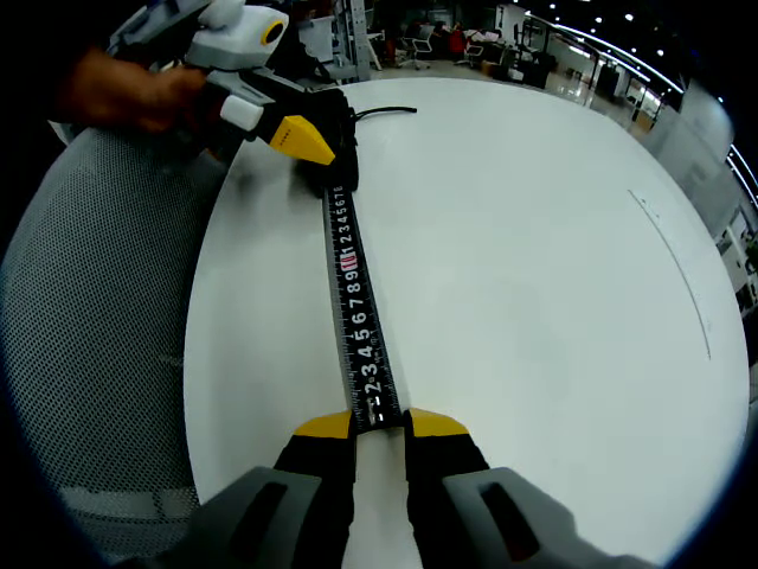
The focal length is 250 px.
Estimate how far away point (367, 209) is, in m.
0.200
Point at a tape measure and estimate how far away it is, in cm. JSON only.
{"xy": [367, 373], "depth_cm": 12.1}
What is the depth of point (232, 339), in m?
0.151
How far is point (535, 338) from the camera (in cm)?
14.0
